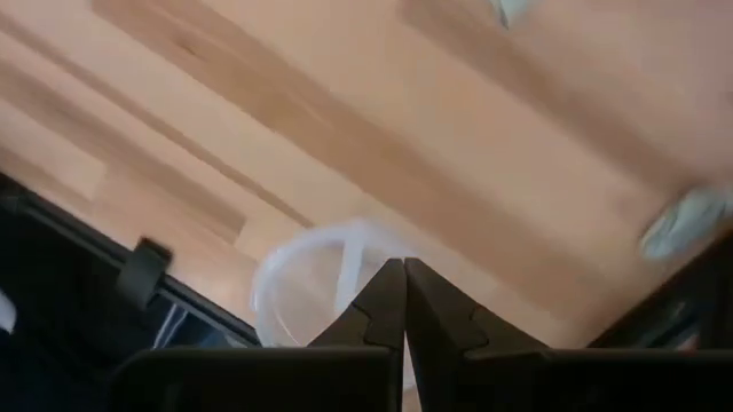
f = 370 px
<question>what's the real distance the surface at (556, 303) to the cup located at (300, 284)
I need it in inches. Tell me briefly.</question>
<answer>That's roughly 6.6 inches.</answer>
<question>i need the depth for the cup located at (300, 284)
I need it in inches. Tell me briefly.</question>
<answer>Looks like 10.2 inches.</answer>
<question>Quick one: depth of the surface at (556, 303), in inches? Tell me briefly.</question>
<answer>I'd say 9.1 inches.</answer>
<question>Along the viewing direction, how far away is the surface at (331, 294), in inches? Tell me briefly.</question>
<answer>That's 10.1 inches.</answer>
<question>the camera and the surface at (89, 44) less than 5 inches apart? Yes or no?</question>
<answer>No</answer>
